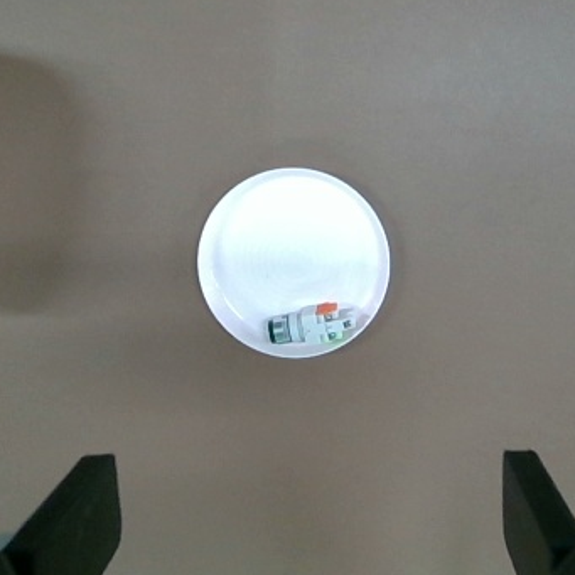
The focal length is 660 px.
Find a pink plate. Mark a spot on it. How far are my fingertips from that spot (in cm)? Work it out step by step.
Where the fingertips would meet: pixel (311, 464), depth ≈ 16.4 cm
Pink plate: pixel (294, 260), depth ≈ 63.9 cm
Forward = object depth − fingertip depth = 63.9 − 16.4 = 47.5 cm
Right of the fingertips ≈ -4.8 cm
Down from the fingertips ≈ -2.7 cm
Distance = √(forward² + right² + down²) = √(47.5² + (-4.8)² + (-2.7)²) = 47.8 cm
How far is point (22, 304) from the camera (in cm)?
65.3
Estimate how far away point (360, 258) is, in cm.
63.7
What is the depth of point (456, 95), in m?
0.62
